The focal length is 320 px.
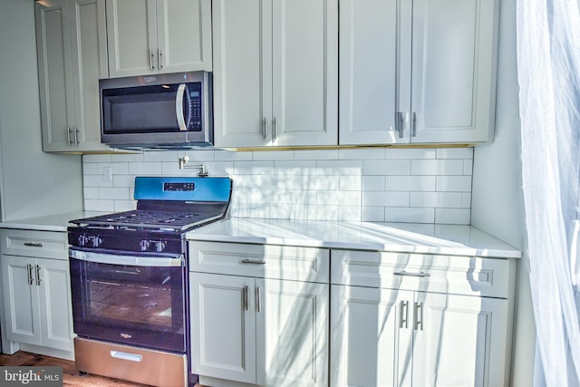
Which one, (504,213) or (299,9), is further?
(299,9)

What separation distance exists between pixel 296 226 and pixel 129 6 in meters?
1.73

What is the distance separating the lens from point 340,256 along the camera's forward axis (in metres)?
1.52

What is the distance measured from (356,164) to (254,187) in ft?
2.35

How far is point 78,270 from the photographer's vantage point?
6.11 ft

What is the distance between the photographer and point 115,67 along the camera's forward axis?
6.74ft

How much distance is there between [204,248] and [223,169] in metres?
0.74

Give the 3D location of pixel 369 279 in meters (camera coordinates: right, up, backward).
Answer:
(0.37, -0.40, -1.49)

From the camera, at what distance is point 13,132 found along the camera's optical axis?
2.07m

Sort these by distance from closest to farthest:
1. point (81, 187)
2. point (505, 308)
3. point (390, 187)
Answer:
1. point (505, 308)
2. point (390, 187)
3. point (81, 187)

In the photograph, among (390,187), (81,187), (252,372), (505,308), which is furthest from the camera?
(81,187)

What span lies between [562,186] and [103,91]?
2.35 metres

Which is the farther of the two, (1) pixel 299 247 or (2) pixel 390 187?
(2) pixel 390 187

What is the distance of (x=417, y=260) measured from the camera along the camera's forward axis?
56.1 inches

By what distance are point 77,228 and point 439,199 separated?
217 cm

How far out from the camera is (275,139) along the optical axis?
1825 millimetres

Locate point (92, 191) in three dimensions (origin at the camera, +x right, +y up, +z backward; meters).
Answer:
(-1.60, 0.01, -2.58)

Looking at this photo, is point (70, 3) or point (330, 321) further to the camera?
point (70, 3)

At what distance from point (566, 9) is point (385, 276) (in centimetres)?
112

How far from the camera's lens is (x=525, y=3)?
1106mm

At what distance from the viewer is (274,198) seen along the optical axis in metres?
2.18

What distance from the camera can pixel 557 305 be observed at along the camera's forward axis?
954 millimetres

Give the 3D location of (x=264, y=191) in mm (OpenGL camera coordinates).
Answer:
(-179, 13, -2201)
